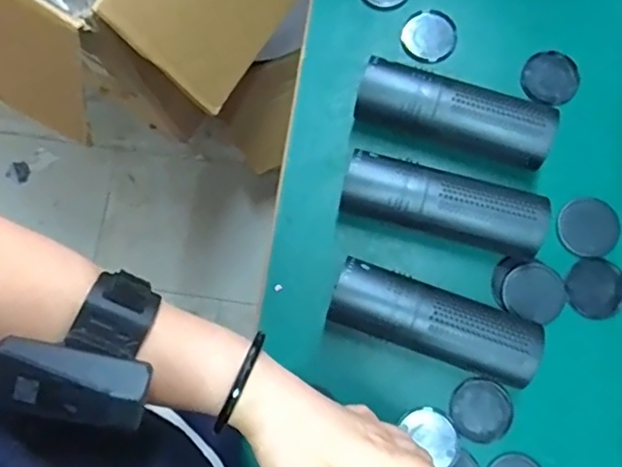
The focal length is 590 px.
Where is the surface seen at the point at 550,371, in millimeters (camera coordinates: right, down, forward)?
(202, 117, 495)

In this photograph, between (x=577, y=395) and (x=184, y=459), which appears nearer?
(x=184, y=459)

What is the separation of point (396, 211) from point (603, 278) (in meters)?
0.19

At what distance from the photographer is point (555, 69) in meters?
0.54

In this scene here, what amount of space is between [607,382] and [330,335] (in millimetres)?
230

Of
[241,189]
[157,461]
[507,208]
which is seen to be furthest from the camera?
[241,189]

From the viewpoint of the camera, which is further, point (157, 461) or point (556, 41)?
point (556, 41)

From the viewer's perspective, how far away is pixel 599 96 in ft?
1.80

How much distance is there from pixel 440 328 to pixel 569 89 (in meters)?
0.26

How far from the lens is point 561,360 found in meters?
0.49

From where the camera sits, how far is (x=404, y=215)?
47.4 centimetres

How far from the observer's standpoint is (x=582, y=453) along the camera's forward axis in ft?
1.56

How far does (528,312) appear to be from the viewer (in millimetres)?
496

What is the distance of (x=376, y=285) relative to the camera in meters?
0.46

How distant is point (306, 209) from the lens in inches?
20.88

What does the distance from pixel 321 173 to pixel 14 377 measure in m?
0.33

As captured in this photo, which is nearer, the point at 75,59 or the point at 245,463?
the point at 245,463

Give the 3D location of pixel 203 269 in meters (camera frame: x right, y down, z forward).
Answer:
(-0.230, 0.078, 1.257)

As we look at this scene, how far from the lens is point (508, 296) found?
0.50 meters

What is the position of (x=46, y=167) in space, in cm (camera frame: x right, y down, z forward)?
(-59.1, -14.8, 131.0)

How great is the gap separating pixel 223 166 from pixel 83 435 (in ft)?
3.39

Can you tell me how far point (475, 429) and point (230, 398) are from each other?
0.829 ft

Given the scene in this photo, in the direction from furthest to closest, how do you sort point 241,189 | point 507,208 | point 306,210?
point 241,189
point 306,210
point 507,208
